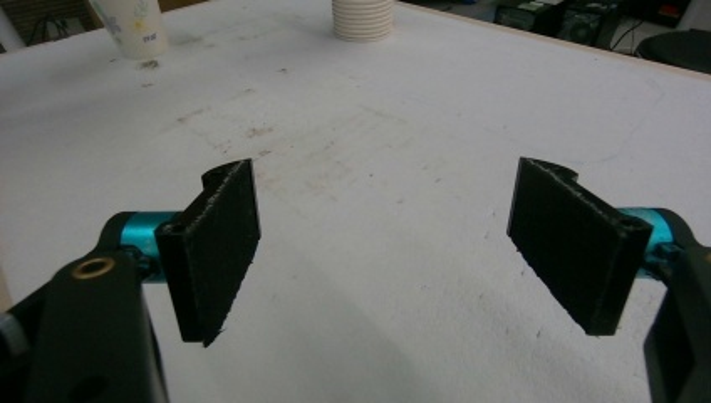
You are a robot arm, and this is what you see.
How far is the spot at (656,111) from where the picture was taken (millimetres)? Approximately 289 millimetres
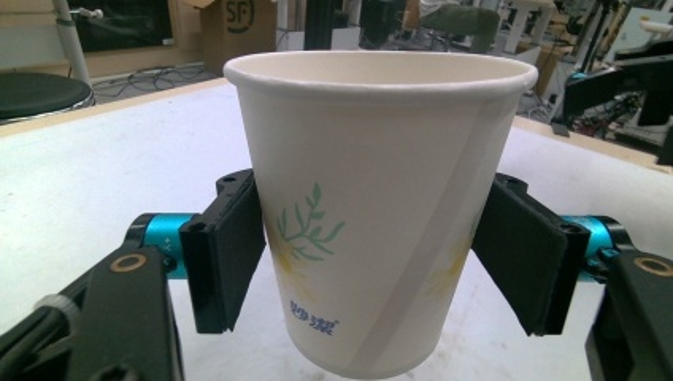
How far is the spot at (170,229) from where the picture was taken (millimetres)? Approximately 73 millimetres
